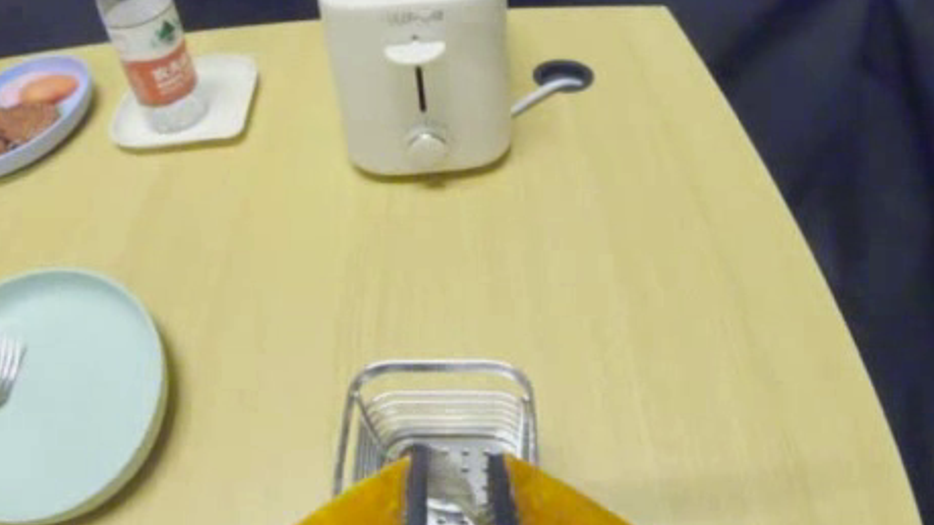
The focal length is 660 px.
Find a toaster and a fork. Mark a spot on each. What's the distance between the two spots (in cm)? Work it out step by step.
Toaster: at (414, 19), depth ≈ 38.8 cm
Fork: at (7, 344), depth ≈ 35.7 cm
Difference across the image ≈ 37.4 cm
Depth difference = 38.8 - 35.7 = 3.1 cm
Total distance = √(difference across the image² + depth difference²) = √(37.4² + 3.1²) = 37.5 cm
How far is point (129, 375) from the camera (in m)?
0.343
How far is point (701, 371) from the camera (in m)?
0.341
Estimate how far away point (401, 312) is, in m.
0.392
